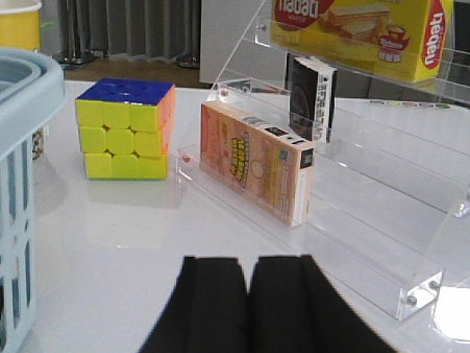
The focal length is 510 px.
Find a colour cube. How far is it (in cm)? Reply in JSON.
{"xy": [124, 115], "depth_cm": 54.6}
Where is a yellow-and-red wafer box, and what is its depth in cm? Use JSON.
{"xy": [377, 21], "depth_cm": 47.5}
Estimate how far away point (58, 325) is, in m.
0.368
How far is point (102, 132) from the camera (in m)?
0.556
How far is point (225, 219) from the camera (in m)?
0.512
